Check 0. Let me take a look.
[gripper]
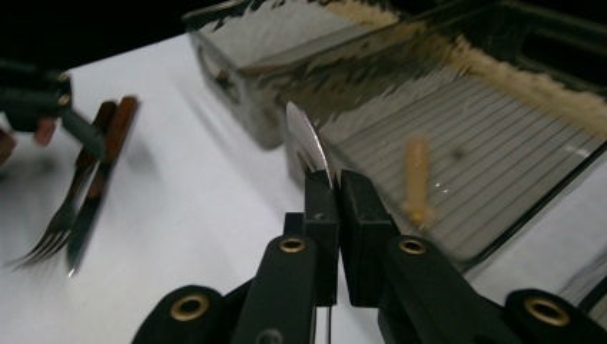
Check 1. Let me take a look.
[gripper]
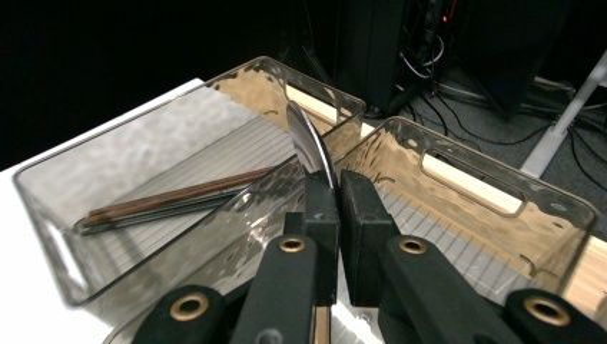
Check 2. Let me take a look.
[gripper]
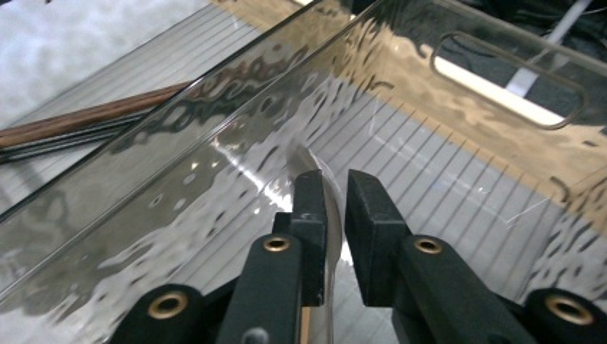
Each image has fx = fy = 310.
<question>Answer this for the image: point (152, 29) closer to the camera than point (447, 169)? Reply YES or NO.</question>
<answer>NO.</answer>
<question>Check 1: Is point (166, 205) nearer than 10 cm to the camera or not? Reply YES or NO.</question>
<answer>NO.</answer>
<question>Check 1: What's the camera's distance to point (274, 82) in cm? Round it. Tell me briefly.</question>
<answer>I'd estimate 37 cm.</answer>
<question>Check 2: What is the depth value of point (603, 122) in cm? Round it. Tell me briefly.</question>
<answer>16 cm, roughly.</answer>
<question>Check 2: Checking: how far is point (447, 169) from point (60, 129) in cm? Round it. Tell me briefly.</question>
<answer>27 cm</answer>
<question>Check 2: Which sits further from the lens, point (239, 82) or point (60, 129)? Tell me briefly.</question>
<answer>point (60, 129)</answer>
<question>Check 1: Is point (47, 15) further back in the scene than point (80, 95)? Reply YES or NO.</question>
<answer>NO.</answer>
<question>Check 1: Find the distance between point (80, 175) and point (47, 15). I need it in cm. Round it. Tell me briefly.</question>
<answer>They're about 61 cm apart.</answer>
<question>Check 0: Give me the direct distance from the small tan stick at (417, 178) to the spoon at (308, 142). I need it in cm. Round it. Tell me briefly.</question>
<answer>It comes to 15 cm.</answer>
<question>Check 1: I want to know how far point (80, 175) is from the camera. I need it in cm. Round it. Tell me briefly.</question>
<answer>I'd estimate 28 cm.</answer>
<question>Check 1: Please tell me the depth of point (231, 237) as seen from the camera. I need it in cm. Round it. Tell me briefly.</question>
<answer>Its depth is about 23 cm.</answer>
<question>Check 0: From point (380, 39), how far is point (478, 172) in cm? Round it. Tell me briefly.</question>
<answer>Straight line: 14 cm.</answer>
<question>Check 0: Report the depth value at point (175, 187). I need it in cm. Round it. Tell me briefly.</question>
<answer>Estimated at 27 cm.</answer>
